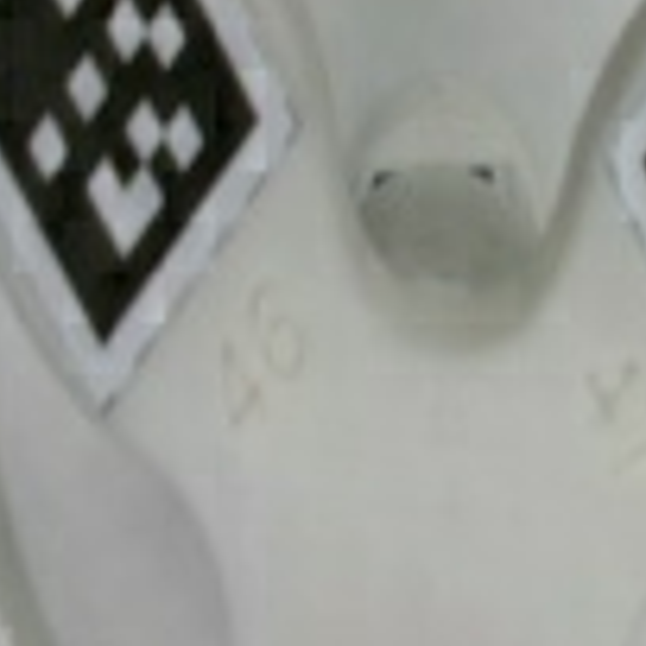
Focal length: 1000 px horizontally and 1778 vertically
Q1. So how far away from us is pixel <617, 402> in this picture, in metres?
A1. 0.094

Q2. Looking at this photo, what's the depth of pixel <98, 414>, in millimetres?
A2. 101

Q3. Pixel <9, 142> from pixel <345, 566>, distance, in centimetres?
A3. 3.9

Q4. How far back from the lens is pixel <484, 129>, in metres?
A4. 0.197

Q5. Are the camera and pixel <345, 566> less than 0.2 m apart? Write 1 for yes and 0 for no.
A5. 1

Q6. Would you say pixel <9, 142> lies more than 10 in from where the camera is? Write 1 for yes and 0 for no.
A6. 0

